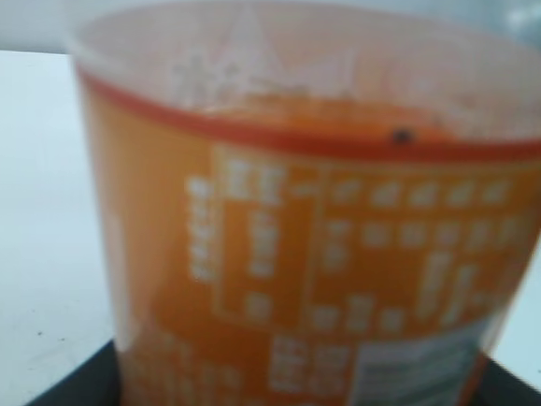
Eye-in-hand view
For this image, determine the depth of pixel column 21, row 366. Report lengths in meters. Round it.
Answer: Roughly 0.20 m.
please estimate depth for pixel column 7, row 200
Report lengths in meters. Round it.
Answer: Roughly 0.30 m.
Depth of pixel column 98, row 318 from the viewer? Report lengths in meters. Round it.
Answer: Roughly 0.23 m.
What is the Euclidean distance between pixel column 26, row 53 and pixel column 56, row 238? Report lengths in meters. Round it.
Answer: Roughly 0.40 m.
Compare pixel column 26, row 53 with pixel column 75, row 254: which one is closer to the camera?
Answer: Pixel column 75, row 254.
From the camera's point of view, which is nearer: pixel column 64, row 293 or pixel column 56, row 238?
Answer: Pixel column 64, row 293.
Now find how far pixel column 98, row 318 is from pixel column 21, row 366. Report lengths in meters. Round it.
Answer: Roughly 0.04 m.
